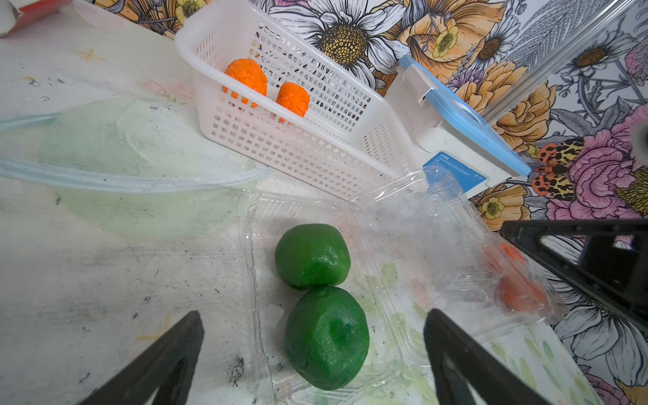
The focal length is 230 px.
[request] To bring the green fruit at [327, 331] to the container at [457, 142], should the robot move it toward the left or the right side of the image?
[reply] Right.
[request] Relative to the white basket at [345, 148], where is the container at [457, 142] along the camera's left/right, up/down and forward/back axes? Use mm.
[reply] 230 mm to the right; 42 mm up; 163 mm forward.
[request] Suppose the fingers open to 40 mm. Is the green fruit at [327, 331] too wide to slip between them?
[reply] Yes.
[request] If the green fruit at [327, 331] were slid to the white basket at [345, 148], which way would it move in the image, down or up?
[reply] Up.
[request] camera-relative depth of the green fruit at [327, 331] versus the container at [457, 142]: farther or closer?
[reply] Closer.
